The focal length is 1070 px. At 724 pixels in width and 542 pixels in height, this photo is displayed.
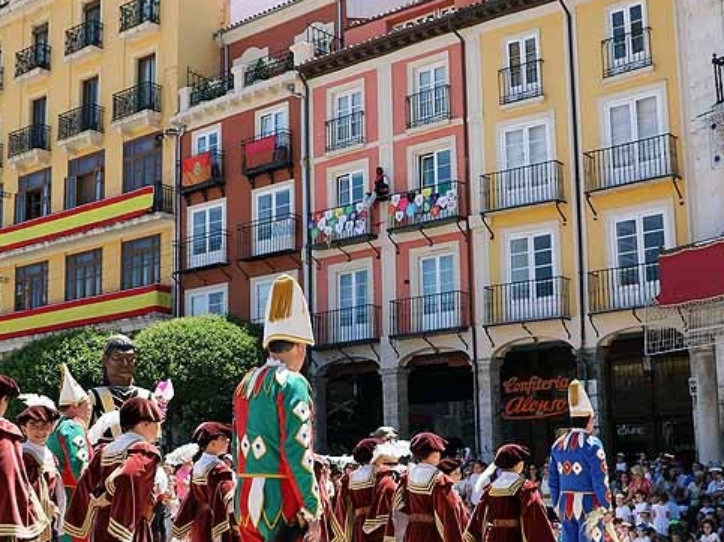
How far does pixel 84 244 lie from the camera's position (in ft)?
119

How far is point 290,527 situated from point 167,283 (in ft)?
93.8

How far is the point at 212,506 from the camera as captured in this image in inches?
314

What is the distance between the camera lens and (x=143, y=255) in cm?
3493

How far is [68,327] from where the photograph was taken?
35.1 meters

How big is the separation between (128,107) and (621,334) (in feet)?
60.9

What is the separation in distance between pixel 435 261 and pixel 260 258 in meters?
5.93

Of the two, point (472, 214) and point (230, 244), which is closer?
point (472, 214)

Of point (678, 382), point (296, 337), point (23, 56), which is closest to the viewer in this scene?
point (296, 337)

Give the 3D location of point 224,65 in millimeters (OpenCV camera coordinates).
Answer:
(-4474, -6708, 36018)

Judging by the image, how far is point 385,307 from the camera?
1149 inches

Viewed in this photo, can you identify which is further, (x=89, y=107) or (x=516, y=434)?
(x=89, y=107)

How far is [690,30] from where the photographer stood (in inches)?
937

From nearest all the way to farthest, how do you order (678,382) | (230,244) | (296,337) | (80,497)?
(296,337), (80,497), (678,382), (230,244)

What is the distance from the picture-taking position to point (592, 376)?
2466cm

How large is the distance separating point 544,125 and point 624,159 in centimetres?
272

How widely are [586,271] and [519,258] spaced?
212cm

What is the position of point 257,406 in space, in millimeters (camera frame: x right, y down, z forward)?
(-582, 758, 5949)

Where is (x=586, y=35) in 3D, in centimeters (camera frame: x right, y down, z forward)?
(557, -581, 2657)

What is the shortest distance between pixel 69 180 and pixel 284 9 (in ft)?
31.0

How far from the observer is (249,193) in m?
33.0

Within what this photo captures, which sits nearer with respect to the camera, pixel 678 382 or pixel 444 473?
pixel 444 473

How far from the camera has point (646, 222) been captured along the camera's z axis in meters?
24.7
